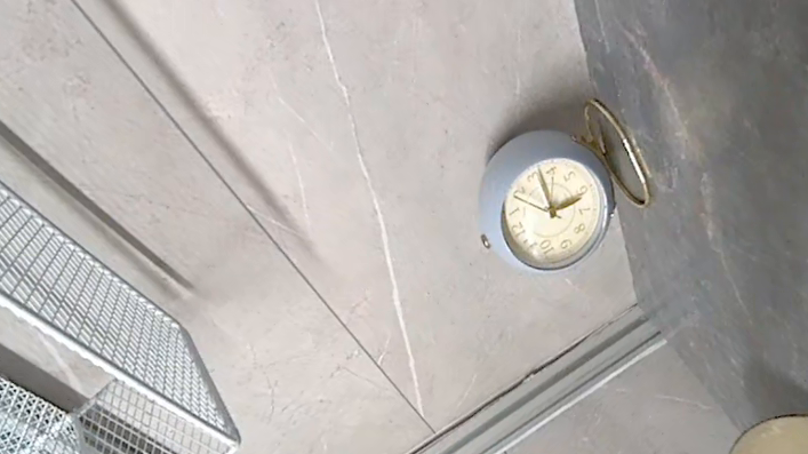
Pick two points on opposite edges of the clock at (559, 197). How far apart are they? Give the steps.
True size ≈ 8.6 cm
Edge pixels: (529, 132), (587, 256)
Apparent size = √((587 − 529)² + (256 − 132)²) = 137 px
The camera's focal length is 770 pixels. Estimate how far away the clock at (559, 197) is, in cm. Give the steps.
Distance from the camera = focal length × true size / apparent size = 770 × 8.6 / 137 = 48.3 cm
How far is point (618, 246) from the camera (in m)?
0.676
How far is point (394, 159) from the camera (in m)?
0.499
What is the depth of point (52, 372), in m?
0.489
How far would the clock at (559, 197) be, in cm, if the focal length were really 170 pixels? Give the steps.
Distance from the camera = focal length × true size / apparent size = 170 × 8.6 / 137 = 10.7 cm
